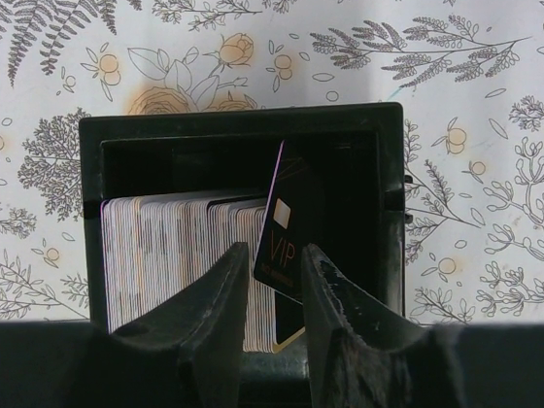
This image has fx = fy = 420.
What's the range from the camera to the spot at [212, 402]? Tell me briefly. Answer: Looking through the camera, the spot at [212, 402] is about 7.2 cm away.
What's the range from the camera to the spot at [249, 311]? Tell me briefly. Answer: Looking through the camera, the spot at [249, 311] is about 15.4 cm away.
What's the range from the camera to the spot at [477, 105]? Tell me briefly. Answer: Looking through the camera, the spot at [477, 105] is about 21.8 cm away.
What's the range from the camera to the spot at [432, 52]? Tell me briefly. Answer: Looking through the camera, the spot at [432, 52] is about 21.8 cm away.
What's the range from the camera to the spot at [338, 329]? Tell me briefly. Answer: Looking through the camera, the spot at [338, 329] is about 7.2 cm away.
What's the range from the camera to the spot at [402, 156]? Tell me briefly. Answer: Looking through the camera, the spot at [402, 156] is about 14.8 cm away.
